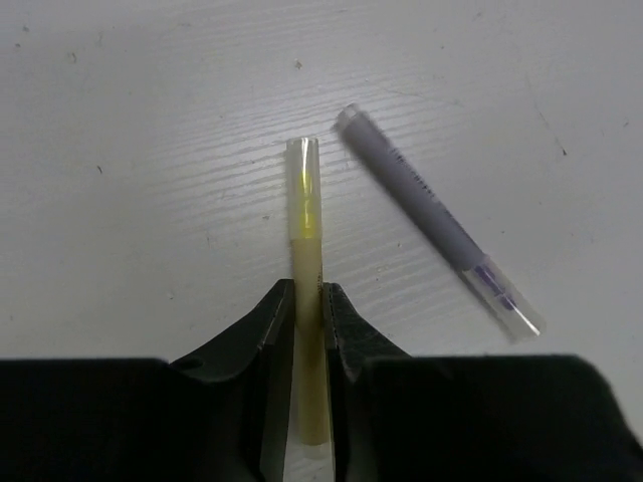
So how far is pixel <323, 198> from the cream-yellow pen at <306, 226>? 1.5 cm
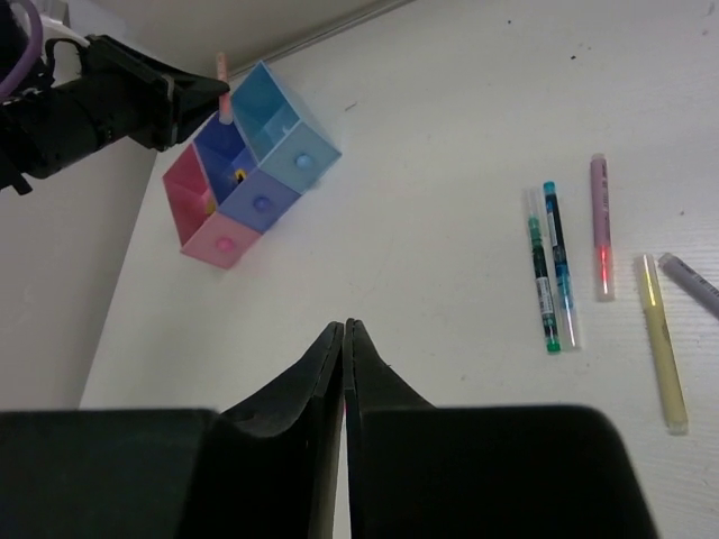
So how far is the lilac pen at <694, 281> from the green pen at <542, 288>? 9.8 cm
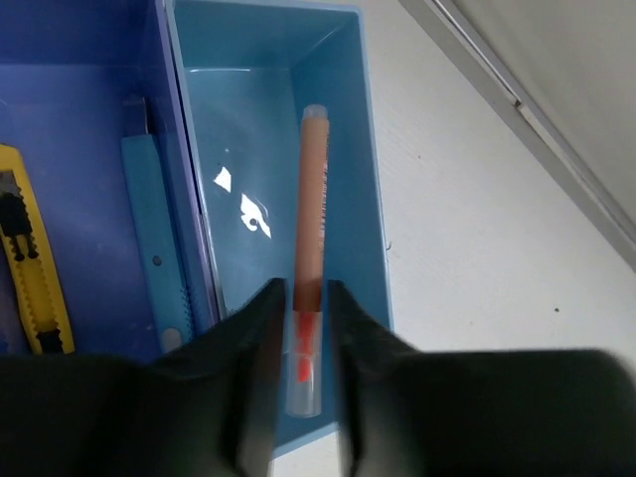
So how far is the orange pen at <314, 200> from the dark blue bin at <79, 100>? 11.2 cm
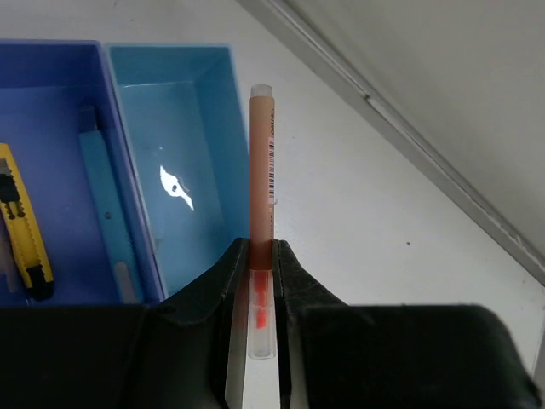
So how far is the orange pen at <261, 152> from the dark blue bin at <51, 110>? 16.2 cm
